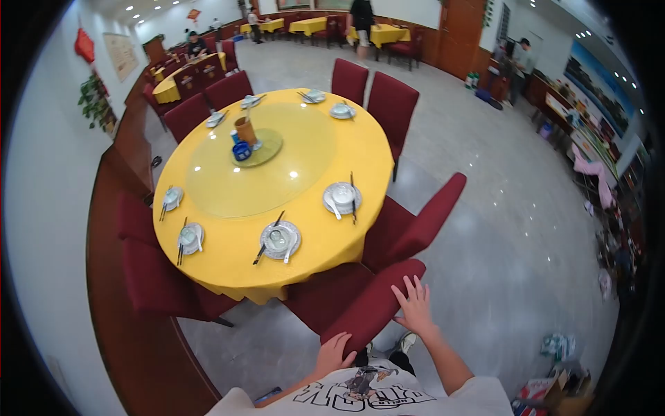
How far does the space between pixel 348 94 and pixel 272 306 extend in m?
1.758

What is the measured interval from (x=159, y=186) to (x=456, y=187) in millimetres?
1772

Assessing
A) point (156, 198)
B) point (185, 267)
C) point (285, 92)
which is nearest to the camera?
point (185, 267)

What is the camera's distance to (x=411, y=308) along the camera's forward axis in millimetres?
514

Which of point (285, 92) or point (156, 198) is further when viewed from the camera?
point (285, 92)

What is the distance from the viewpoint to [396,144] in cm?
155.0

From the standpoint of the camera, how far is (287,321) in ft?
4.400

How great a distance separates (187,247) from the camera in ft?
2.772

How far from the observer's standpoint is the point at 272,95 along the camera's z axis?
1.582m

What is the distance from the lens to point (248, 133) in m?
1.161

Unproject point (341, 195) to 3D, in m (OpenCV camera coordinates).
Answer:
(0.034, -0.038, 0.950)

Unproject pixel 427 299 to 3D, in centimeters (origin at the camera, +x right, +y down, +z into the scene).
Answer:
(26.5, 27.1, 52.4)

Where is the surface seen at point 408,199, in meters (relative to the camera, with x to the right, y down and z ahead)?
(0.767, -0.047, 2.101)

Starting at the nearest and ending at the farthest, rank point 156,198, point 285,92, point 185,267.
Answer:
point 185,267 → point 156,198 → point 285,92

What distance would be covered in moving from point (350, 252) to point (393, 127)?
1.063 m

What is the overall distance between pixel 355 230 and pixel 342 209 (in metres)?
0.109

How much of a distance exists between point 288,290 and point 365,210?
56.4 centimetres

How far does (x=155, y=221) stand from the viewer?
94.9 centimetres

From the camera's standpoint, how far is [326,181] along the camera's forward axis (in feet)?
3.435

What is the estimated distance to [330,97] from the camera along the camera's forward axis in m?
1.495

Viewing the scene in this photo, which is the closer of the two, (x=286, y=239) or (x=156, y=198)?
(x=286, y=239)

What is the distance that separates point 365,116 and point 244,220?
975mm
